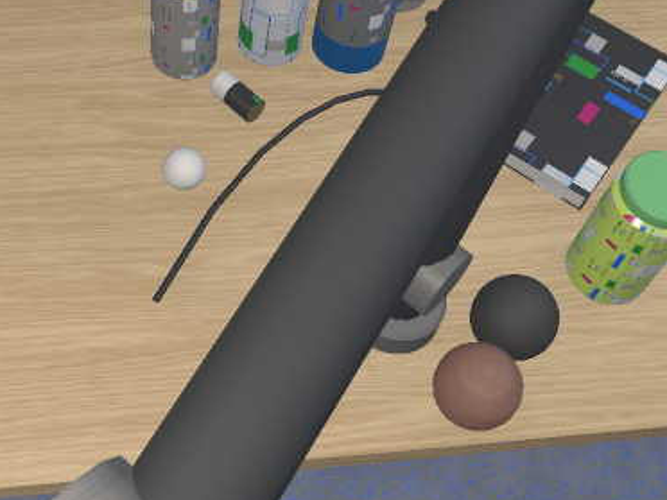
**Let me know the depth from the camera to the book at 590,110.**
About 1.080m.

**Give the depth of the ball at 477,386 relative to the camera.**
It's 0.859m away.

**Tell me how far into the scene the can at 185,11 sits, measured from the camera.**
The depth is 0.970m.

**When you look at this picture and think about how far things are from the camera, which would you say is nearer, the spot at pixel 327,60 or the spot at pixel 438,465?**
The spot at pixel 327,60 is closest.

